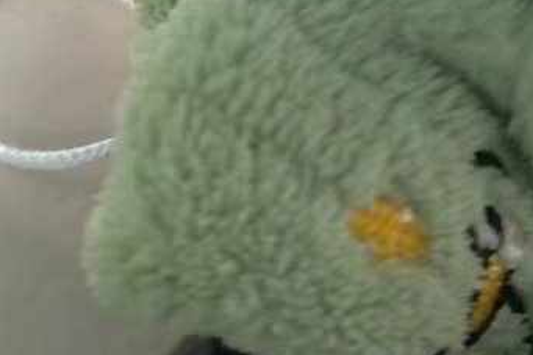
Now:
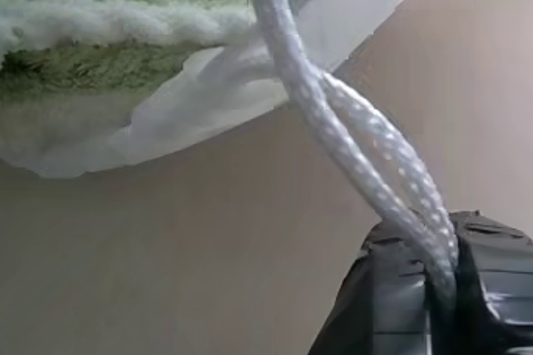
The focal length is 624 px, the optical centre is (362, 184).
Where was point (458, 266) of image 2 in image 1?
on the gripper
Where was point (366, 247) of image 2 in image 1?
on the gripper
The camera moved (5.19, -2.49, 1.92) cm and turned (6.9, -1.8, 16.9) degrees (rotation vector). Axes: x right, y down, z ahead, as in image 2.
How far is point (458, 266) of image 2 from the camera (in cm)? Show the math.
In image 1: it moves with the camera, so can't triangulate
Depth ~ 7.3 cm
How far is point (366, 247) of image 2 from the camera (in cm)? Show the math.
In image 1: it moves with the camera, so can't triangulate
Depth ~ 7.8 cm
